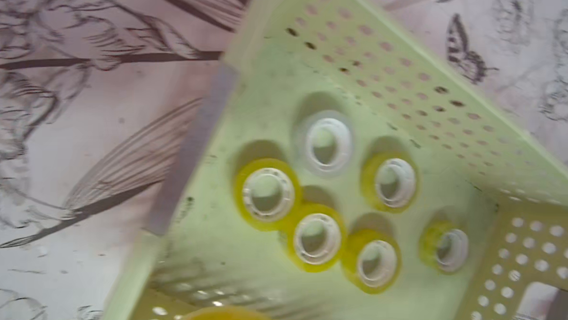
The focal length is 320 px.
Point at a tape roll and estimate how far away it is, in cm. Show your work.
Position in the image: (370, 261)
Opposite edges: (343, 253), (399, 270)
Size in pixels = √((399 - 343)² + (270 - 253)²) = 59 px
Physical size ≈ 5.0 cm
Distance = focal length · physical size / size in pixels = 320 · 5.0 / 59 = 27.1 cm
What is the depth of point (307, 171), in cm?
24.7
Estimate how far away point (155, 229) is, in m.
0.144
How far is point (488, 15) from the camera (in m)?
0.279
